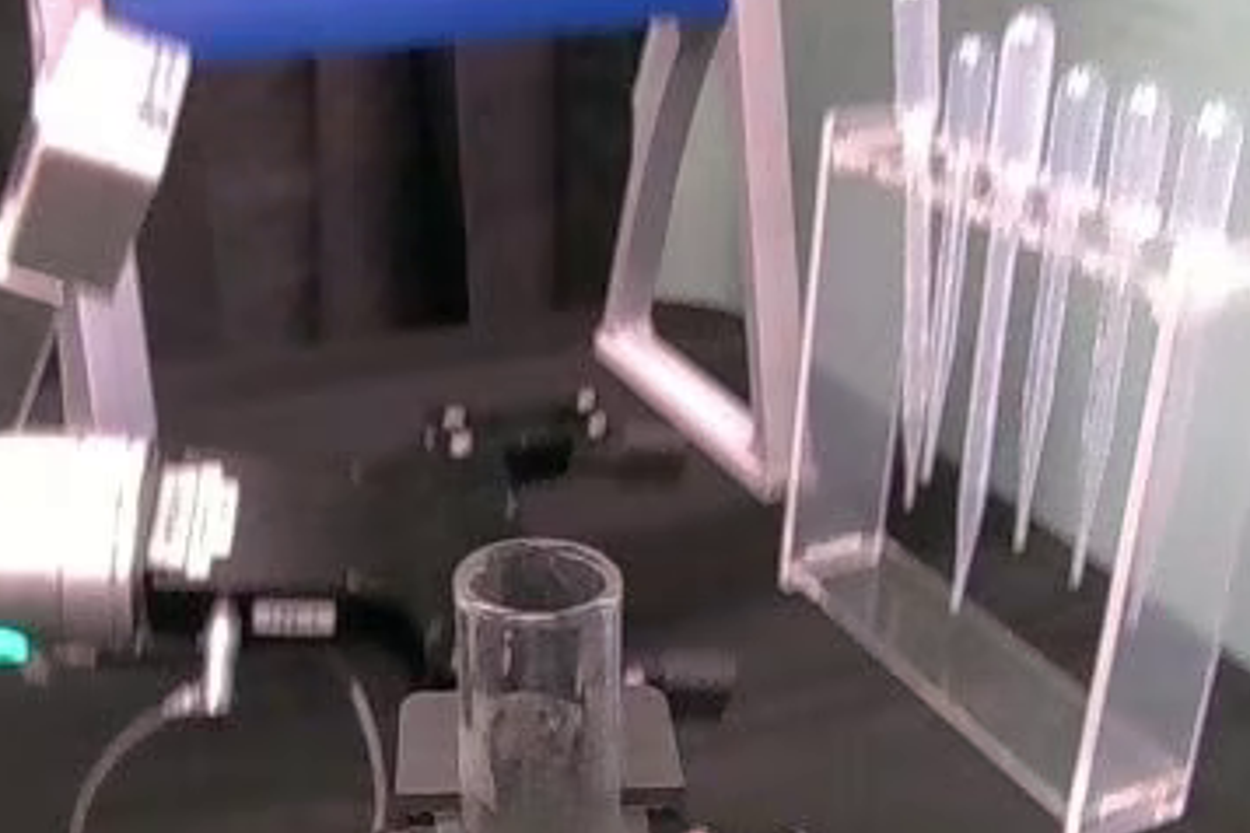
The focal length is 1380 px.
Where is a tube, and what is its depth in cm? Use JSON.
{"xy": [540, 736], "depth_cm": 14.2}
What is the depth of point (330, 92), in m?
1.075
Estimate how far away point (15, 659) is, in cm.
35.6
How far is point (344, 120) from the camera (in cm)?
107.6
